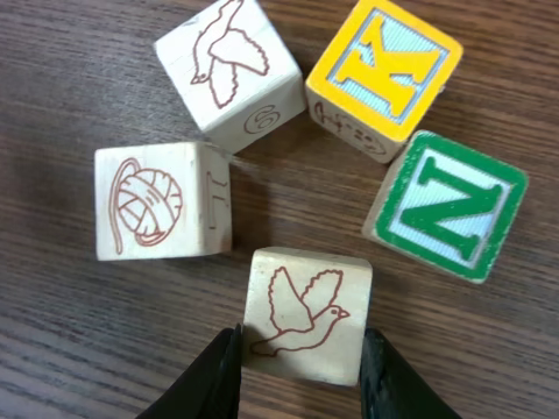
How wide is the small white wooden letter cube seen at (309, 285) from the gripper's point of view? About 1.2 inches.
How long would a straight line from the green-marked cube seen at (440, 217) to the dove cube seen at (224, 54) be? roughly 2.7 inches
What's the distance from my viewpoint to the green-marked cube seen at (440, 217)? Depth: 3.6 inches.
